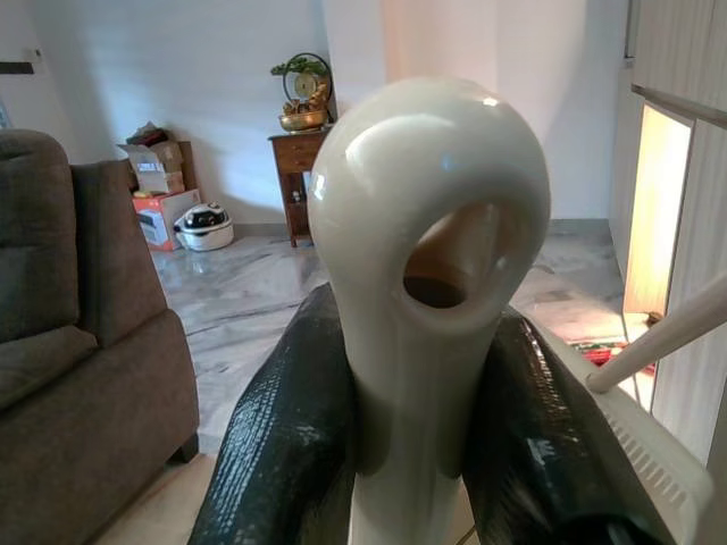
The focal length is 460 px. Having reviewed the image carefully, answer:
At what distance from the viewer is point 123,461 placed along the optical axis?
3.240ft

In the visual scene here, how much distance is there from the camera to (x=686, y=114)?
948 millimetres

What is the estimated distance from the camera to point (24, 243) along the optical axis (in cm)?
85.9

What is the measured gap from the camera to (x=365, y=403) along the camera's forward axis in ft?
0.23

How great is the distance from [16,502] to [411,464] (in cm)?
104.6

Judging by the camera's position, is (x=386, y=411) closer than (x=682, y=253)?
Yes

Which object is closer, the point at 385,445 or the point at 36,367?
the point at 385,445

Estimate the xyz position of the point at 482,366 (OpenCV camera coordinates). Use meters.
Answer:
(0.017, 0.014, 0.069)

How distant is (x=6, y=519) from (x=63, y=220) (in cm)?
53.9

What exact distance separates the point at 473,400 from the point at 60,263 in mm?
1027

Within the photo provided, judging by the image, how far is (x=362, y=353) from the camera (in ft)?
0.21

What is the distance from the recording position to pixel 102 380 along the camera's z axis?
929 mm

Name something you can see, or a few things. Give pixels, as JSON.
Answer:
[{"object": "cream handle", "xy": [426, 172]}]

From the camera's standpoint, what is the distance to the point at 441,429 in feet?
0.23

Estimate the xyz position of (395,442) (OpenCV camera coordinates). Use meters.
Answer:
(0.004, 0.027, 0.071)

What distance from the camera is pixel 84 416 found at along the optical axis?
2.947ft

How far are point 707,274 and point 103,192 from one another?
1.15 meters

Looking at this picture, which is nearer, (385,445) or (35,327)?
(385,445)
